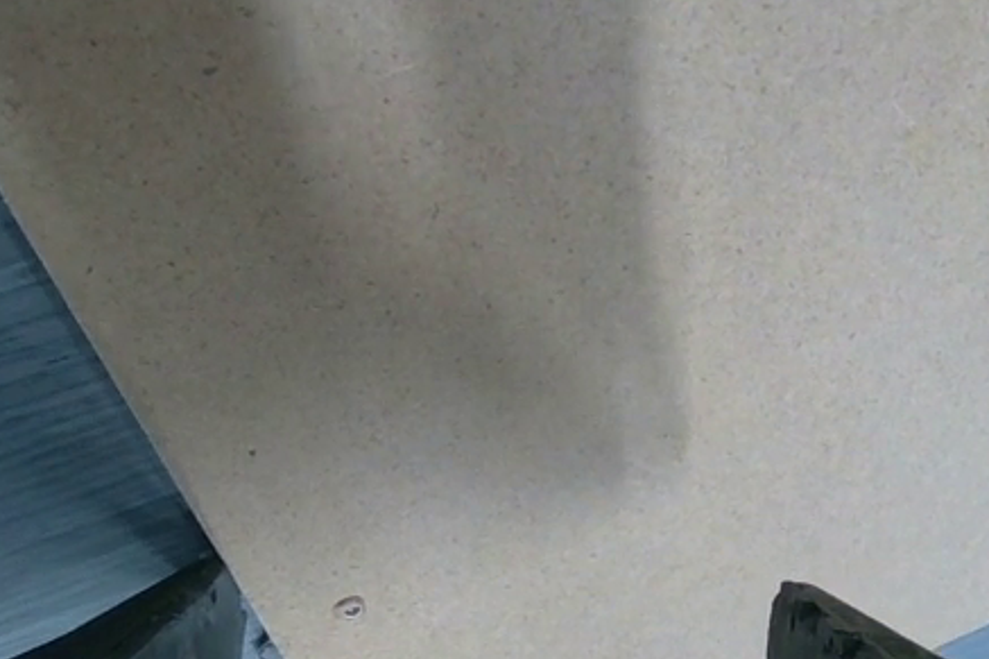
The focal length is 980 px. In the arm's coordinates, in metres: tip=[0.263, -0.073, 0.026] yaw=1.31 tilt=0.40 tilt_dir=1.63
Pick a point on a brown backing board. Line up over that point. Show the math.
Brown backing board: pixel (655, 270)
Going straight down, the gripper lands at: (464, 512)
Offset right in the image ≈ 0.030 m
Offset up in the image ≈ 0.039 m
Image right, in the arm's axes = (cos(yaw), sin(yaw)) = (cos(1.31), sin(1.31)) = (0.258, 0.966)
Image up, in the arm's axes = (-sin(yaw), cos(yaw)) = (-0.966, 0.258)
Move = offset right * image right + offset up * image up = 0.030 * (0.258, 0.966) + 0.039 * (-0.966, 0.258) = (-0.030, 0.039) m
New position = tip + move = (0.263, -0.073) + (-0.030, 0.039) = (0.233, -0.034) m
Distance to move = sqrt((-0.030)^2 + 0.039^2) = 0.049 m
Lined up already (within 0.02 m)? 0.049 >= 0.02, so no
